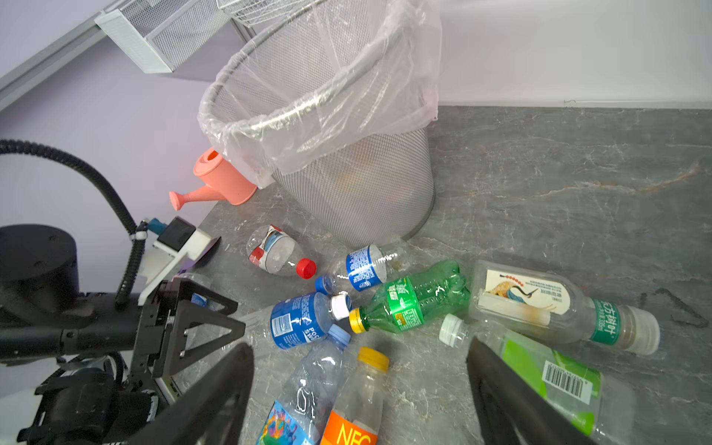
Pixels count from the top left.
- the green bottle at (416, 299) left-right relation to gripper: Right
- lateral and vertical fingertip move to the orange NFC bottle at (354, 419): 0.004 meters left; 0.221 meters down
- fingertip plane to the green bottle at (416, 299): 0.171 meters
- forward reach from the jaw tips to the orange NFC bottle at (354, 419): 0.087 meters
